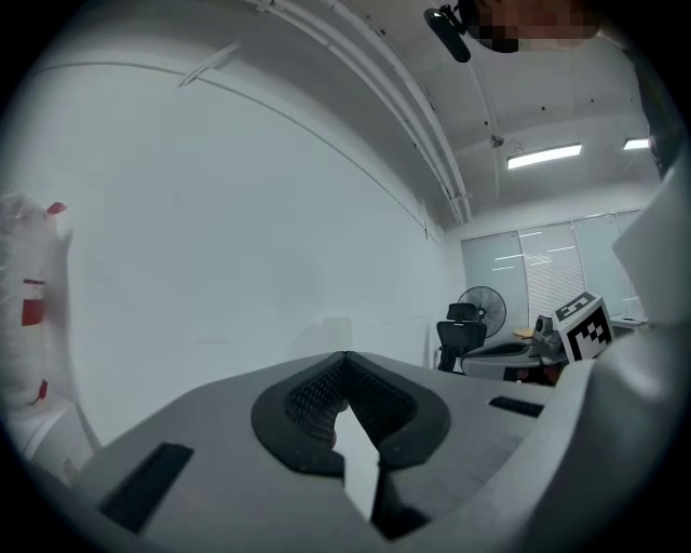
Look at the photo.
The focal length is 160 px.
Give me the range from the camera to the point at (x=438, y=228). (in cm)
The depth is 263.4 centimeters.
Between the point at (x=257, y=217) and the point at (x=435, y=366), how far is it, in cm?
Somewhere around 239.3 centimeters.
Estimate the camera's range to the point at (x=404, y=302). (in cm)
Roughly 125.4 centimeters from the viewpoint.
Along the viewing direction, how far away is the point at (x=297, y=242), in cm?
64.2 centimeters, roughly.
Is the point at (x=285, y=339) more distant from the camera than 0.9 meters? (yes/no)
no
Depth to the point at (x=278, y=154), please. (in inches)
Estimated at 23.8 inches.
